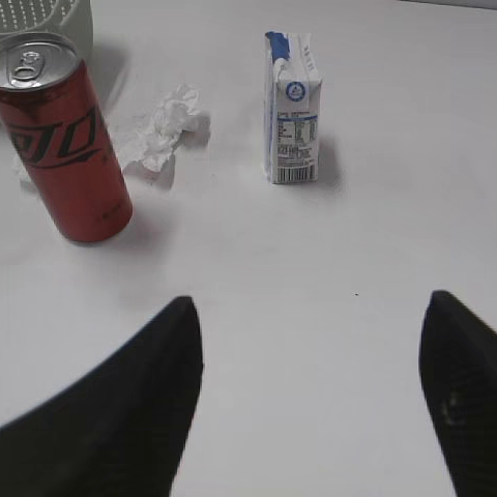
What is the up/down distance the TCP must travel in the tool frame to align with the can located at (40, 92)? Roughly is fine.
0.03 m up
how far in front of the tool tip is the can located at (40, 92), along the approach
Roughly is fine.
0.18 m
Is the tool tip left of the can located at (40, 92)?
no
